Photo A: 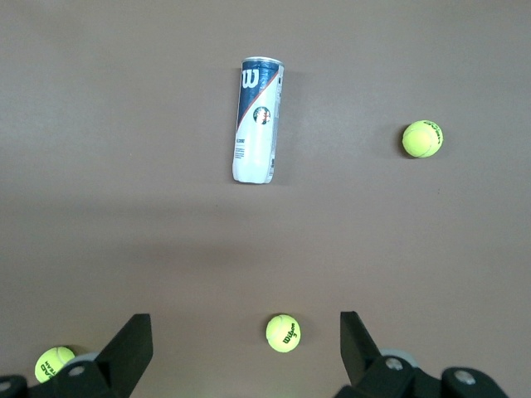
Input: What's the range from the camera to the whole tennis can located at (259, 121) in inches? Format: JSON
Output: {"value_in": 21.4}
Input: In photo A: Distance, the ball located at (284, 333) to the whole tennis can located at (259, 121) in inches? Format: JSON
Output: {"value_in": 15.5}
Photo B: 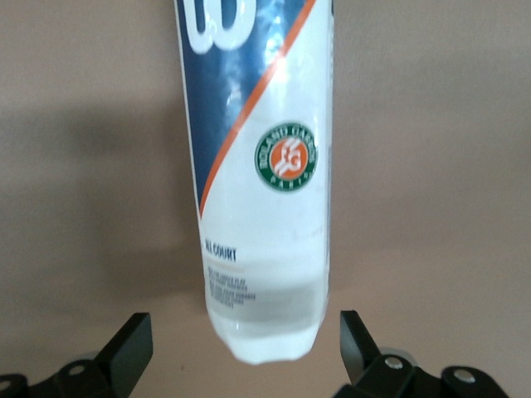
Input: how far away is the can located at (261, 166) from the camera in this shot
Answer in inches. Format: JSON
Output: {"value_in": 5.4}
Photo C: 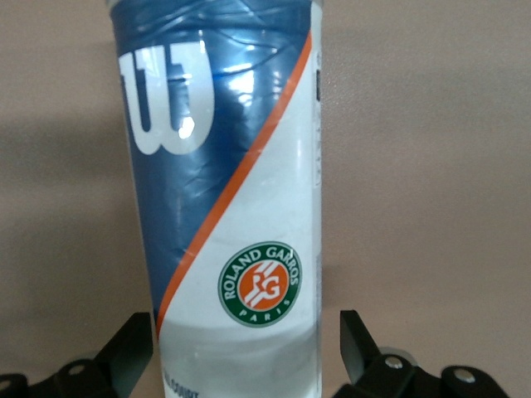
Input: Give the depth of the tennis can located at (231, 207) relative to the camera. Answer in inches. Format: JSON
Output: {"value_in": 3.8}
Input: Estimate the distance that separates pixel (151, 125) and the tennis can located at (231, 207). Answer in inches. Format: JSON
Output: {"value_in": 1.3}
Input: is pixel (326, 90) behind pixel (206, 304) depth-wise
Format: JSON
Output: {"value": true}
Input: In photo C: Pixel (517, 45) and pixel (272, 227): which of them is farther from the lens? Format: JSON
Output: {"value": "pixel (517, 45)"}
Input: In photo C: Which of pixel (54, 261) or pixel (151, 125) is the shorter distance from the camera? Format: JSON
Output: {"value": "pixel (151, 125)"}
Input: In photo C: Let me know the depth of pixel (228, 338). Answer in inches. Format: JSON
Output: {"value_in": 4.2}
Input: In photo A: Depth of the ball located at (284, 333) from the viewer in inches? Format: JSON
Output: {"value_in": 23.9}
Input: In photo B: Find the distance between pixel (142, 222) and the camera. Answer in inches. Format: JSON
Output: {"value_in": 8.2}
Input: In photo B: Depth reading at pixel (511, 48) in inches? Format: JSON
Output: {"value_in": 8.3}
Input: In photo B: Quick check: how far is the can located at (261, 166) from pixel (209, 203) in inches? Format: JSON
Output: {"value_in": 1.2}
